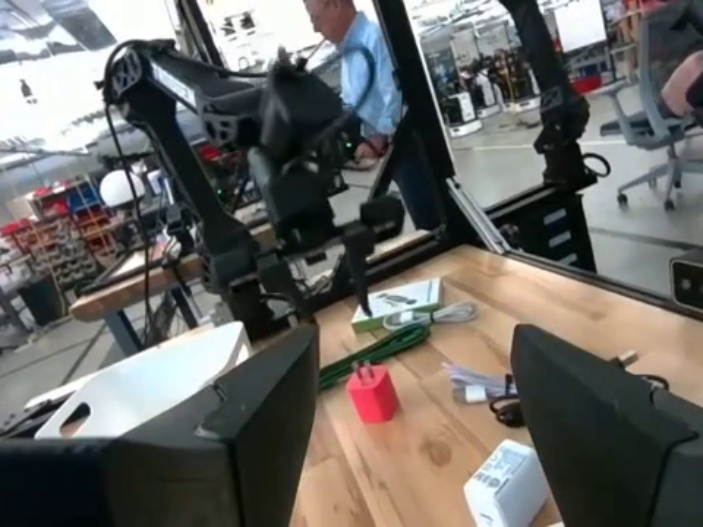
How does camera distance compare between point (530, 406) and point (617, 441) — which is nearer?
point (617, 441)

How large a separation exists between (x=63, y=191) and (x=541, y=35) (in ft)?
14.388

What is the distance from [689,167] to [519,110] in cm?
184.0

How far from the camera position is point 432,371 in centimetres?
47.7

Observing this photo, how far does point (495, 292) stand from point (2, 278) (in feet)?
15.661

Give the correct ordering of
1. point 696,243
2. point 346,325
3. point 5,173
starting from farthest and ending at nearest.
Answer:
point 5,173 → point 696,243 → point 346,325

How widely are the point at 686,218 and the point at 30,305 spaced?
5037 millimetres

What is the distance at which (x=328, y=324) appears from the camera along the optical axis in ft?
2.251

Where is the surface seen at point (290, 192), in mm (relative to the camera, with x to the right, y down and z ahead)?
(-57, -68, 461)

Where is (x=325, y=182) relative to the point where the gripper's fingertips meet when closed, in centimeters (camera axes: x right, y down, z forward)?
(-4.1, -9.9, 35.7)

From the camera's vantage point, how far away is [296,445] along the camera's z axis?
0.087m

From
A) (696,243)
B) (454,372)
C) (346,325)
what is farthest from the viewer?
(696,243)

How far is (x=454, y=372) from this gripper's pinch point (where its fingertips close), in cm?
32.1

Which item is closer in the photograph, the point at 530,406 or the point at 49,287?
the point at 530,406

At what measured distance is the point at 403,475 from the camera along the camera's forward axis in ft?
1.174

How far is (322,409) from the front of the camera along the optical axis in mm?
484

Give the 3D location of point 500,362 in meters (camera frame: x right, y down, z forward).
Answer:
(0.146, 0.097, 0.454)

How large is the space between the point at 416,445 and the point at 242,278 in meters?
0.399

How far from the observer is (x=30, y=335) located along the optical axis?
445.9cm

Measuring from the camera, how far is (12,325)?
4476 millimetres

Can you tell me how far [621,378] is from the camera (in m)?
0.075

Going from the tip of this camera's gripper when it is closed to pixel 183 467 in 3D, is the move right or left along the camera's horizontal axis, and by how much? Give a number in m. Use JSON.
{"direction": "left", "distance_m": 0.034}

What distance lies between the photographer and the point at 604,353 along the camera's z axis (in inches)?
16.12

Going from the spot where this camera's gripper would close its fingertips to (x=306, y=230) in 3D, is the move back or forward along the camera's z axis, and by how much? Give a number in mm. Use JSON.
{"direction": "forward", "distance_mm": 353}

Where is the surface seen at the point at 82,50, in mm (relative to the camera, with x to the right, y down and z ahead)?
(-2217, -1765, 4065)

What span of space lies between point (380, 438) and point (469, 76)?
4.578 metres

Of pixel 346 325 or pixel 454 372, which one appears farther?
pixel 346 325
